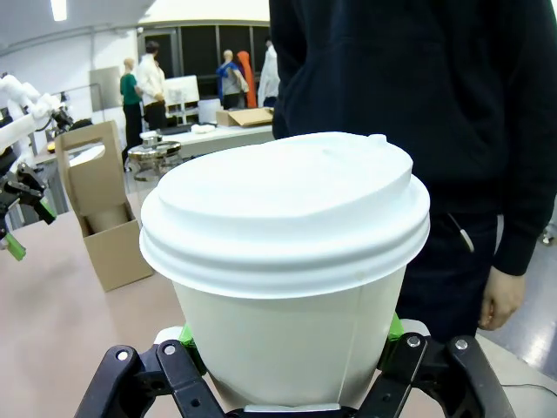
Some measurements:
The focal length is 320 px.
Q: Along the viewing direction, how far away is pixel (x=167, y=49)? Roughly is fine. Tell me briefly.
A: Somewhere near 515 centimetres.
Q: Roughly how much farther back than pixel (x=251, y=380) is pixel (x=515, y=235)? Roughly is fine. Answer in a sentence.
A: My estimate is 21 centimetres.
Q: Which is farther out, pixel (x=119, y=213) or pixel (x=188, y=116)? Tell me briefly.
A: Looks like pixel (x=188, y=116).
